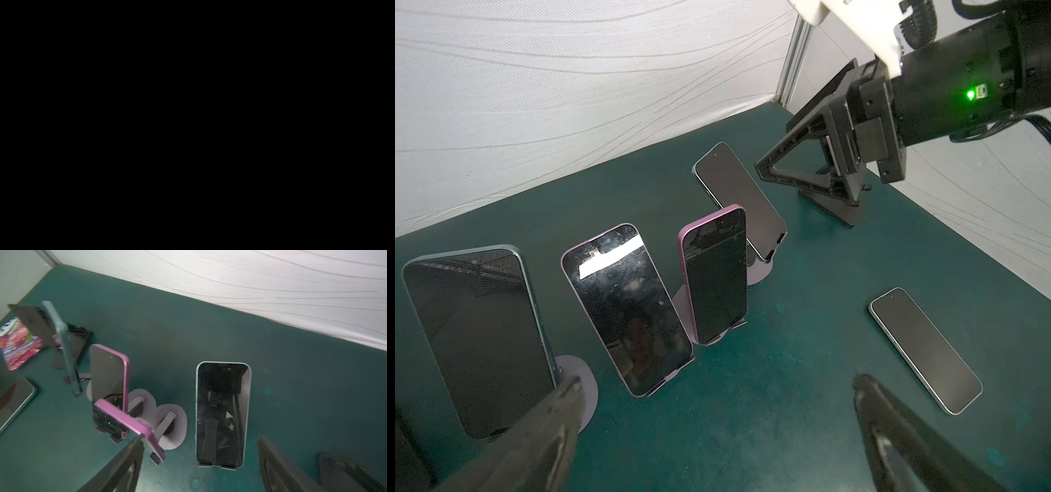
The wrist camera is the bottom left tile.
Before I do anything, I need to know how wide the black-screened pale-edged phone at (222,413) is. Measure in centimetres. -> Approx. 7.2 centimetres
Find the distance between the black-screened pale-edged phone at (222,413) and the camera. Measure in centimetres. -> Approx. 19.0 centimetres
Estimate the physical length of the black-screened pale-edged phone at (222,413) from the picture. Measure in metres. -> Approx. 0.149 metres
